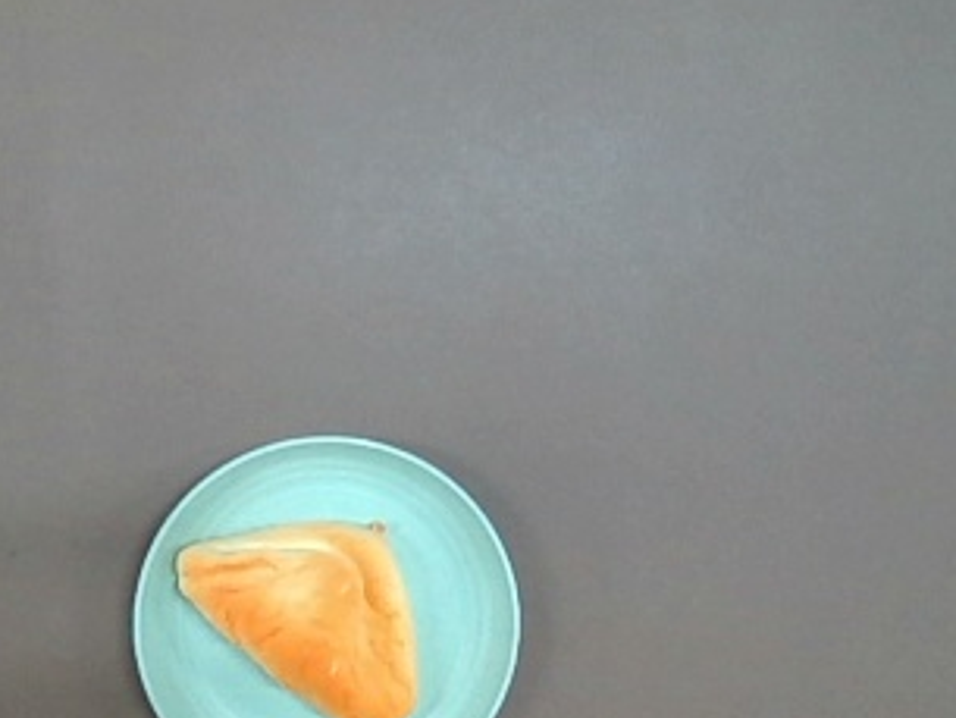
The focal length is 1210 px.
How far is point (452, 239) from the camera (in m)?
0.62
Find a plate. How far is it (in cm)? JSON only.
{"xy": [230, 716], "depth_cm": 64.1}
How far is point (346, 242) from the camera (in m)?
0.62
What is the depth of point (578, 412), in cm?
63.7
